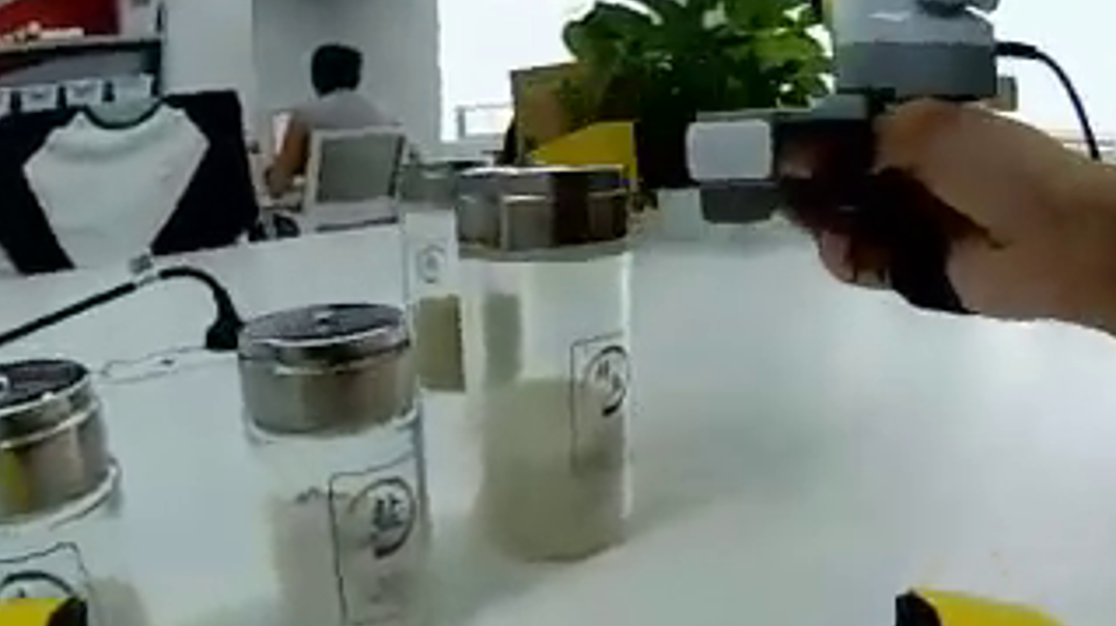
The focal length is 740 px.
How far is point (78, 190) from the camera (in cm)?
102.3
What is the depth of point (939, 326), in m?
0.466
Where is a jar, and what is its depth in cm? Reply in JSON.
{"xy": [330, 410], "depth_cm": 16.6}
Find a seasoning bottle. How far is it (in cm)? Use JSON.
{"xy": [22, 473], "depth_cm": 11.7}
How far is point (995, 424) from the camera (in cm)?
29.1
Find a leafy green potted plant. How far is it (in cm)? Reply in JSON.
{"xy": [666, 61], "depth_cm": 85.7}
